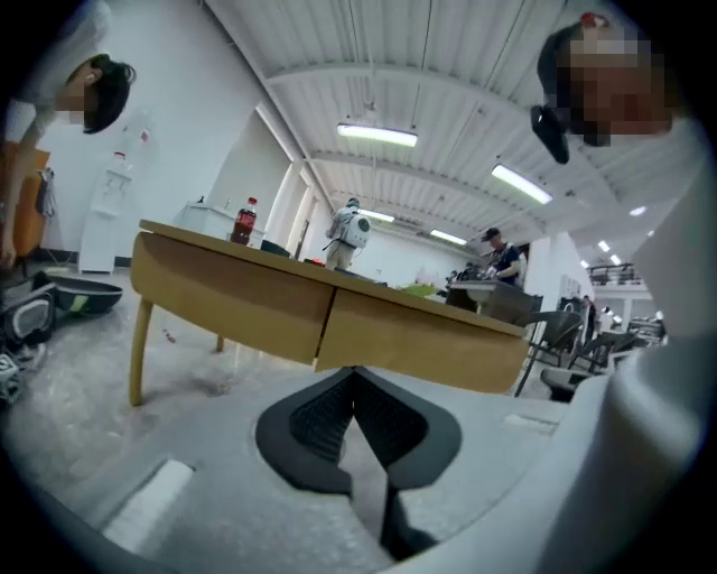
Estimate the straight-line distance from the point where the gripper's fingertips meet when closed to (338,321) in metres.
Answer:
0.09

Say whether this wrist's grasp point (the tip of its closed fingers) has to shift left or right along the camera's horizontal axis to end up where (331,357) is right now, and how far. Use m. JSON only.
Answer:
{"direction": "left", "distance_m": 0.037}

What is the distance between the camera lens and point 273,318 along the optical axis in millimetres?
196

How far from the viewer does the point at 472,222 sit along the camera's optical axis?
410.8 cm

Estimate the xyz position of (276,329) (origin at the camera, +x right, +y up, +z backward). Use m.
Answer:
(-0.098, -0.057, -0.199)

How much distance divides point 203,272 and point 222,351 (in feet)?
2.17

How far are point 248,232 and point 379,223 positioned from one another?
5432 mm

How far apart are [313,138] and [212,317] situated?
3.98m

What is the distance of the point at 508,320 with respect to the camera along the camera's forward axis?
1061mm

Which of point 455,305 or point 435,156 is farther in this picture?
point 435,156

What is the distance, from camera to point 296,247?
4473mm

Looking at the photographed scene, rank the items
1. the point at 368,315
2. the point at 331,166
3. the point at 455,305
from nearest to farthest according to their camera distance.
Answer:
1. the point at 368,315
2. the point at 455,305
3. the point at 331,166

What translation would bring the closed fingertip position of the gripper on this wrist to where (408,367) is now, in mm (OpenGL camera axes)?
(64, -58, -96)

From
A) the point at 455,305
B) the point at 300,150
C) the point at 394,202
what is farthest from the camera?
the point at 394,202

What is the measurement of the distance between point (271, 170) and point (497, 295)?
12.485 ft

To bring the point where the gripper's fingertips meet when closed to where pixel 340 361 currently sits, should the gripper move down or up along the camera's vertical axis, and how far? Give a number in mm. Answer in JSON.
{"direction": "down", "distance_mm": 45}

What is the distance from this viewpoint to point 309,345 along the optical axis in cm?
20.4

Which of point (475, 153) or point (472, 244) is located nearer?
point (475, 153)

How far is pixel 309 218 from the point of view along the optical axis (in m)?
4.89

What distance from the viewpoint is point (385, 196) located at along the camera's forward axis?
14.639ft

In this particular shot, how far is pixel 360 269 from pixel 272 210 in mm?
3375

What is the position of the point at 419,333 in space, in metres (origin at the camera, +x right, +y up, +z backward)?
(0.083, -0.063, -0.202)

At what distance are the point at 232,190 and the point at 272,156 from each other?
115.6 cm

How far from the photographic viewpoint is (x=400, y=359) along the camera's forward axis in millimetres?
204

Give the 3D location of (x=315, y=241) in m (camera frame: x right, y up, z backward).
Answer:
(-1.268, 1.389, -5.401)

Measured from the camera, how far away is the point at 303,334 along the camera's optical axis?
201mm

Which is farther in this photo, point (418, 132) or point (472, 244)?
point (472, 244)
